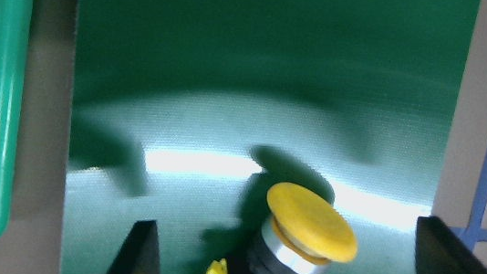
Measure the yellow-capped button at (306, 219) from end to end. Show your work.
Actual size ≈ 3.9 cm
Endpoints: (273, 186), (347, 260)
Size in pixels = √((347 - 273)² + (260 - 186)²) = 105 px
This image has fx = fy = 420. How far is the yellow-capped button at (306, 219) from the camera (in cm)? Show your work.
Depth = focal length · actual size / size in pixels = 420 · 3.9 / 105 = 15.6 cm
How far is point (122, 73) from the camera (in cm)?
15.4
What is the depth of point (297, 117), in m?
0.17
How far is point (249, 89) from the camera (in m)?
0.16
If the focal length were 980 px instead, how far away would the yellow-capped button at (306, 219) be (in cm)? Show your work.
Depth = focal length · actual size / size in pixels = 980 · 3.9 / 105 = 36.4 cm
